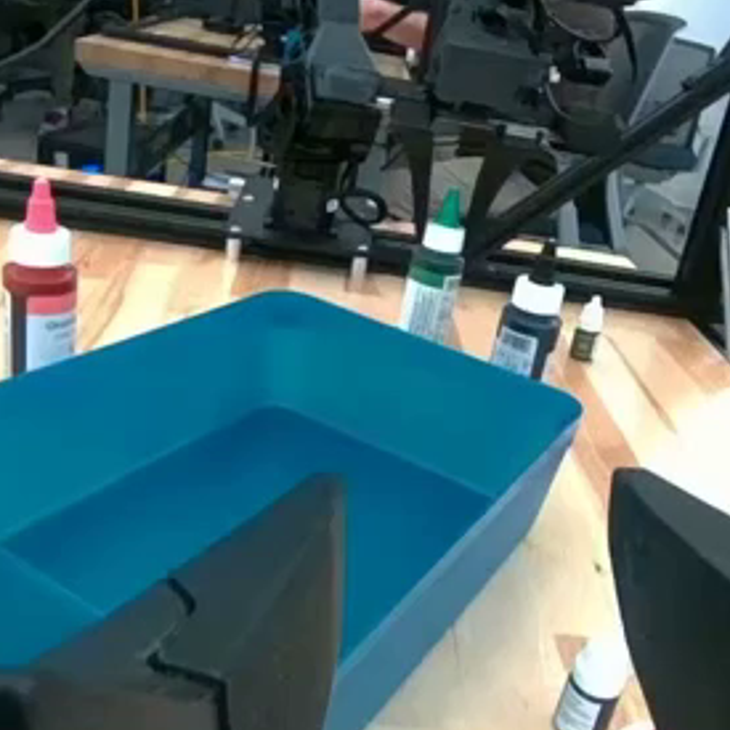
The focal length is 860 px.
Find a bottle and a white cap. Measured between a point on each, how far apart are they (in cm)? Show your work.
Bottle: at (38, 274), depth ≈ 38.3 cm
White cap: at (603, 659), depth ≈ 29.7 cm
Difference in the image plane ≈ 27.3 cm
Depth difference = 38.3 − 29.7 = 8.6 cm
Straight-line distance = √(difference in the image plane² + depth difference²) = √(27.3² + 8.6²) = 28.6 cm
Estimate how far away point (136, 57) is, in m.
1.695
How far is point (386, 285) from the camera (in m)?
0.735
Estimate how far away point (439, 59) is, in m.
0.490
